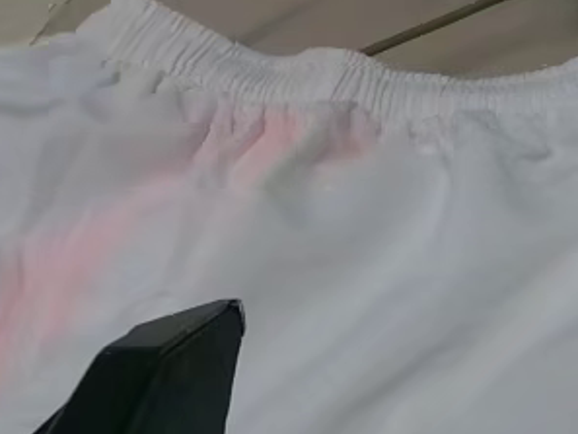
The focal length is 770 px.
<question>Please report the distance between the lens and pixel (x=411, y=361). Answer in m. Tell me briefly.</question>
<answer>The scene depth at pixel (x=411, y=361) is 0.203 meters.</answer>
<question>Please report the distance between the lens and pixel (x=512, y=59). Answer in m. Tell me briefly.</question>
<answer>The scene depth at pixel (x=512, y=59) is 0.300 meters.</answer>
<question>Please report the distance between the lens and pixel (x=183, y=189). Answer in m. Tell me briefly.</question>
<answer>The scene depth at pixel (x=183, y=189) is 0.284 meters.</answer>
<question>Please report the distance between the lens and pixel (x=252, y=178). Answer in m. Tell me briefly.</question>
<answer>The scene depth at pixel (x=252, y=178) is 0.276 meters.</answer>
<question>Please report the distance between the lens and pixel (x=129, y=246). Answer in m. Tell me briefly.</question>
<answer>The scene depth at pixel (x=129, y=246) is 0.272 meters.</answer>
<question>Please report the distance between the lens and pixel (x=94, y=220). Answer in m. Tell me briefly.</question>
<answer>The scene depth at pixel (x=94, y=220) is 0.289 meters.</answer>
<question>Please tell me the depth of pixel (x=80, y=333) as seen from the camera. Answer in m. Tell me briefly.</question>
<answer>The distance from the camera to pixel (x=80, y=333) is 0.250 meters.</answer>
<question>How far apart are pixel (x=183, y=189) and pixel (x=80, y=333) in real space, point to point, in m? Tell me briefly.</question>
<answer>From pixel (x=183, y=189) to pixel (x=80, y=333) it is 0.063 meters.</answer>
